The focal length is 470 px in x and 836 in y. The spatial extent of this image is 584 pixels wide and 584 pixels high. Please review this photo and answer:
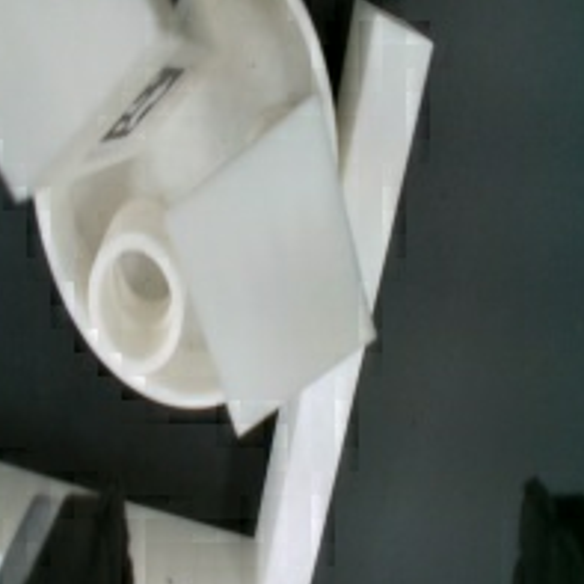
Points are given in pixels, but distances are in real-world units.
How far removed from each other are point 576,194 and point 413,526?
0.387 feet

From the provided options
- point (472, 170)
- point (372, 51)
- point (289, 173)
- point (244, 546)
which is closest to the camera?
point (289, 173)

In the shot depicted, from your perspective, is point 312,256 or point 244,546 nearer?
point 312,256

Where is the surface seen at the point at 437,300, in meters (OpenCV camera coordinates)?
(0.066, 0.002, 0.214)

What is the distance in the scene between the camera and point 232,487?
22.7 centimetres

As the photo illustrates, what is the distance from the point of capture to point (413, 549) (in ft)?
0.816

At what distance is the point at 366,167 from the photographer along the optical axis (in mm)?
163

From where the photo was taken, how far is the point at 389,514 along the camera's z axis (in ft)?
0.791

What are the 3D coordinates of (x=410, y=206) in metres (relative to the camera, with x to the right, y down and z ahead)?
(0.051, -0.021, 0.201)

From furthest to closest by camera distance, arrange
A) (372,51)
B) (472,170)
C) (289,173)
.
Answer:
(472,170) → (372,51) → (289,173)

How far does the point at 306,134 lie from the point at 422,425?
0.158 metres

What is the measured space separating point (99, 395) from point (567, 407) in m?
0.225

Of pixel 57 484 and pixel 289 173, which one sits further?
pixel 57 484

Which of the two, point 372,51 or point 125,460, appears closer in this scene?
point 372,51

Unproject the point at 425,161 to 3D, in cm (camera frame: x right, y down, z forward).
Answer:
(5.6, -3.1, 19.7)

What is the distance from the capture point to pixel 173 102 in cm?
15.4

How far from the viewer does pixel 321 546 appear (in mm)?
242

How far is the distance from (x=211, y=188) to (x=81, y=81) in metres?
0.026

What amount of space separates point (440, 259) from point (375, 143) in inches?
2.53

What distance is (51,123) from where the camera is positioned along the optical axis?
3.51 inches

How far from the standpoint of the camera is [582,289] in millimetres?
220

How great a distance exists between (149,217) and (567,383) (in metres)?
0.202

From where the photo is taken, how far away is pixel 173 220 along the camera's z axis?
0.318 feet
